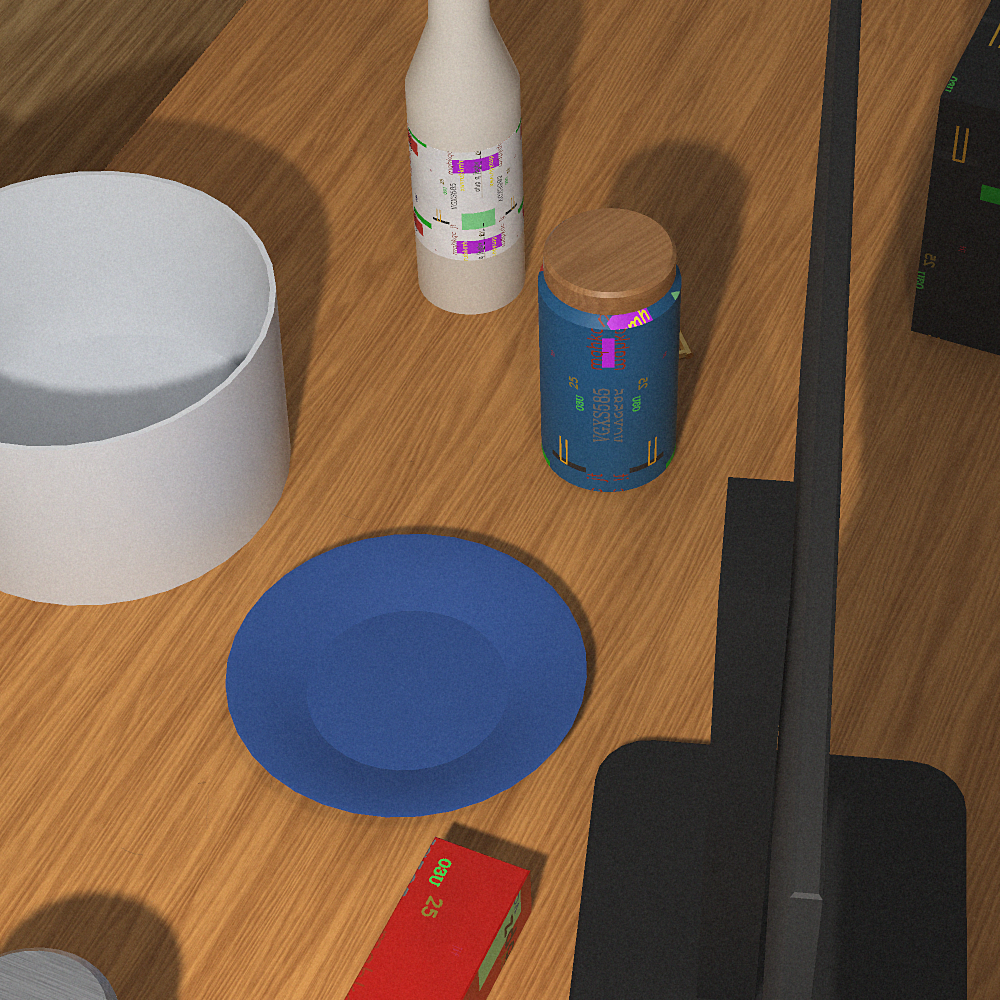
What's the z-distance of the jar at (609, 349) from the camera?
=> 122 cm
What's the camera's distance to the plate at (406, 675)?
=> 122 cm
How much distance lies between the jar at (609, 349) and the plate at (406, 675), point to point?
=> 19 cm
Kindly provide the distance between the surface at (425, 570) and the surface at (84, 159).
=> 70 cm
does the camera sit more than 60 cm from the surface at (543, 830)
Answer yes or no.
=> yes
